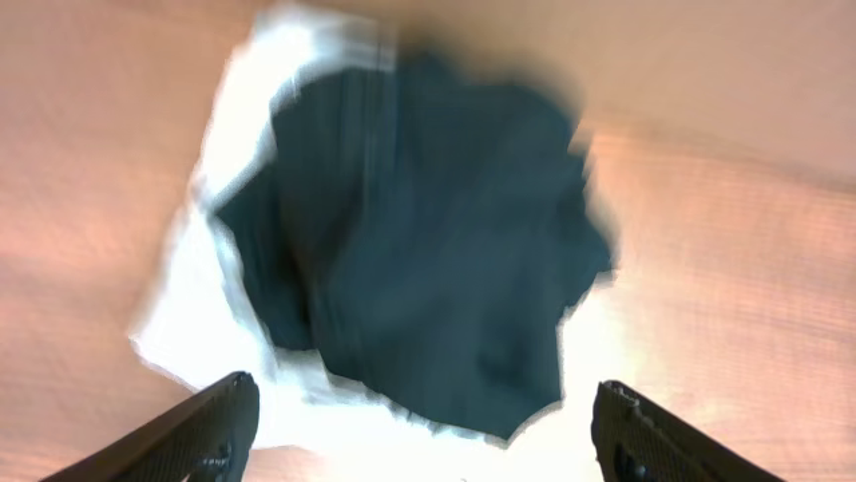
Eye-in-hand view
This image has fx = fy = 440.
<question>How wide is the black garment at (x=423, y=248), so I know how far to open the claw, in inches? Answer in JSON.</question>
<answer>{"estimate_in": 8.0}</answer>
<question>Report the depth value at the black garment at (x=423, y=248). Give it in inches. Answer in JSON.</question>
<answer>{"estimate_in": 9.3}</answer>
